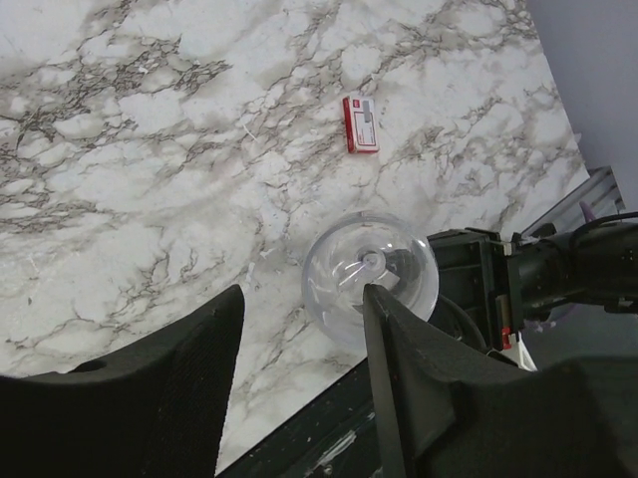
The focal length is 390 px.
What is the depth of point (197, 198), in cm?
40.4
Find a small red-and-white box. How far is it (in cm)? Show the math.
Location: (362, 126)
Edges: (358, 96), (364, 153)
Apparent span = sqrt((364 - 358)**2 + (153 - 96)**2) = 57 px
Physical span ~ 7.1 cm
Depth = focal length * physical span / apparent span = 390 * 7.1 / 57 = 48.6 cm
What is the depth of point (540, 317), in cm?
62.7
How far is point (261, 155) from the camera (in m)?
0.44
